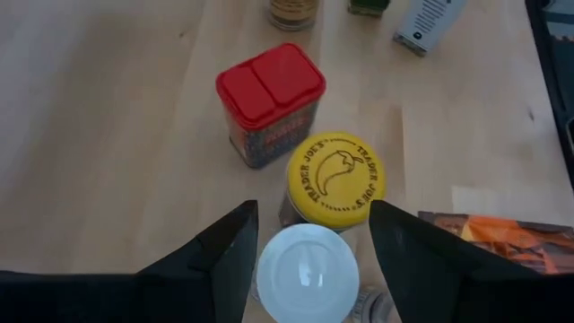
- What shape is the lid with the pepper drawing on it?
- It is round.
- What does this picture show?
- Seen from above, several small containers with white, yellow and red lids sit on a light wooden surface near two dark gripper fingers, with a few other items around the edges.
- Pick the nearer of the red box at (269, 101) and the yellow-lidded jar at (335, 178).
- the yellow-lidded jar
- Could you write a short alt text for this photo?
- A dark gripper reaches toward a group of lidded containers on a pale wooden surface.
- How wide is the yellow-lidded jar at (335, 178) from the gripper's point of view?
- approx. 0.048 meters
